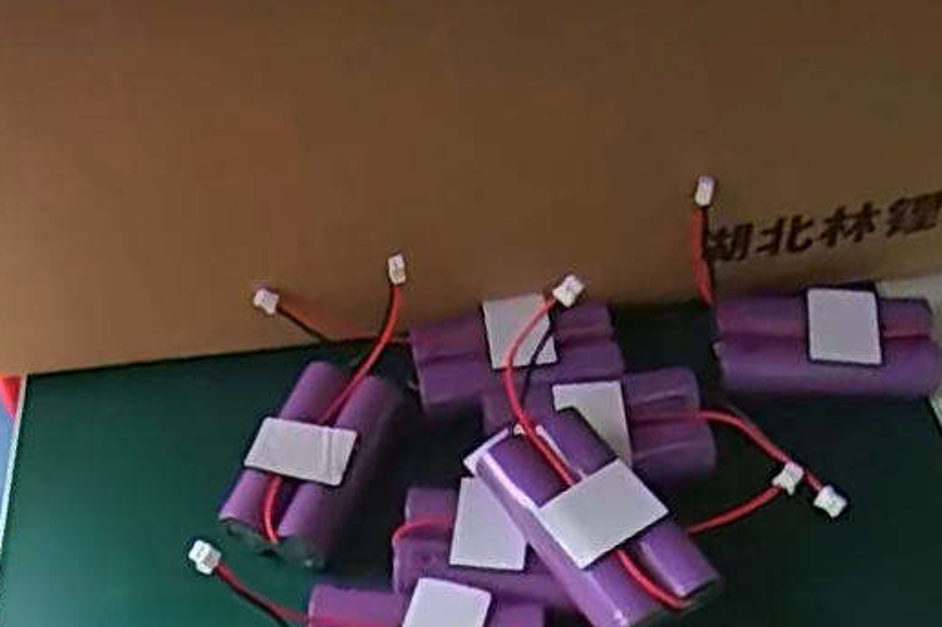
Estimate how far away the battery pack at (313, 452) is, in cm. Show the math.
Endpoints: (342, 368), (259, 551)
Physical size ≈ 6.3 cm
Size in pixels = √((342 - 259)² + (551 - 368)²) = 201 px
Focal length ≈ 1200 px
Depth = focal length · physical size / size in pixels = 1200 · 6.3 / 201 = 37.6 cm
